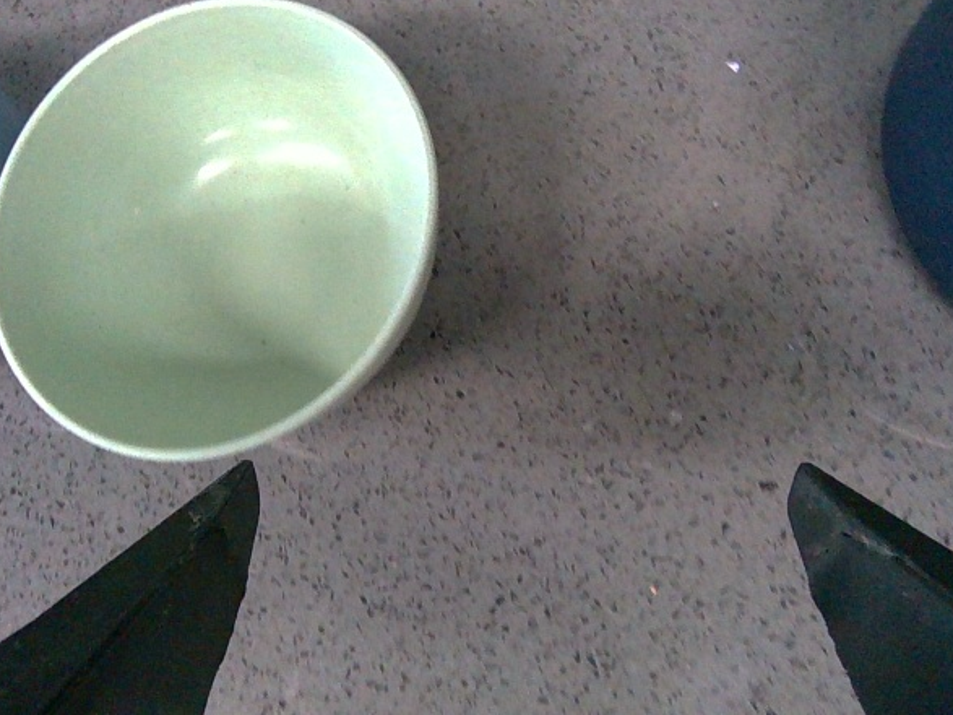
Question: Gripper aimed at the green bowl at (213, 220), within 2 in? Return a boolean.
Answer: False

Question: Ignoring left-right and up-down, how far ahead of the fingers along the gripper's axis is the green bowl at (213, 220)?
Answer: 15.0 cm

